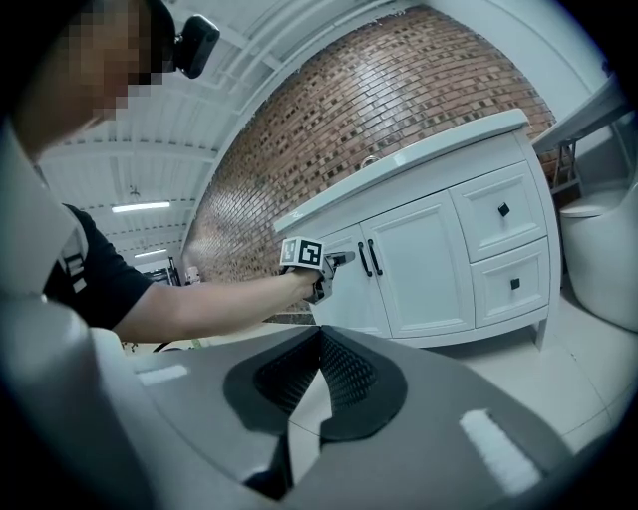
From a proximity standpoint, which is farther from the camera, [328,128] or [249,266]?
[249,266]

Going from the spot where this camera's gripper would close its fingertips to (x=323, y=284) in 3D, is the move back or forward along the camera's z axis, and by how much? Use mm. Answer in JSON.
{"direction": "forward", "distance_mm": 263}

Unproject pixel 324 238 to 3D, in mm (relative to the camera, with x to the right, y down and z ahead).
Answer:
(13, -59, 588)

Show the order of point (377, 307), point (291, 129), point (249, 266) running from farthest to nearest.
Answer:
point (249, 266)
point (291, 129)
point (377, 307)

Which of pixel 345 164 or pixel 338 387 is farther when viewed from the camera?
pixel 345 164

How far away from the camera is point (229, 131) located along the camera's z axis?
5.561 ft

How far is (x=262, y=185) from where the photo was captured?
55.35 inches

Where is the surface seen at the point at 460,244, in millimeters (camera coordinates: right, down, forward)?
(395, -26, 338)

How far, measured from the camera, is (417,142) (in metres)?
0.319

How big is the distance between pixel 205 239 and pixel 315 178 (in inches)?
113.93

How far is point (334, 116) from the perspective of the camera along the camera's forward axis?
0.871m

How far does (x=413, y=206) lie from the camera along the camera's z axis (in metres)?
0.395

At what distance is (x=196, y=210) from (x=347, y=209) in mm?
3929

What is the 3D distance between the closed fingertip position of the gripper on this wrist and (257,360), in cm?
5.2

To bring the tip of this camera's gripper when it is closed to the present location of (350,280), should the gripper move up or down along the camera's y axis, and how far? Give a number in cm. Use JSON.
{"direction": "down", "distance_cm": 4.8}

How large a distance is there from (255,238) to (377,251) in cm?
147.1

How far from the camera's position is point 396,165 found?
1.209ft

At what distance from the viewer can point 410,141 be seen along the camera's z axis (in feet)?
2.206

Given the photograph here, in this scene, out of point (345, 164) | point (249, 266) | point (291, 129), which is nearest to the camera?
point (345, 164)

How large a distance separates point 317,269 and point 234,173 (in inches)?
80.73

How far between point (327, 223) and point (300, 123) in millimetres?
1107

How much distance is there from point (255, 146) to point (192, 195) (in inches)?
103.59

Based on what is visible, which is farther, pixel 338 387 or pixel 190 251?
pixel 190 251

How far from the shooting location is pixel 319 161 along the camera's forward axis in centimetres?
101.7

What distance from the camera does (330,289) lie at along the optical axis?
38.5 cm

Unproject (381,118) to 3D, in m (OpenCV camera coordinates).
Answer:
(0.378, -0.851, 0.717)

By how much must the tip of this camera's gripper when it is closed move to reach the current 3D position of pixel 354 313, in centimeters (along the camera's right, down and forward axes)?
(14.0, 18.6, 46.4)
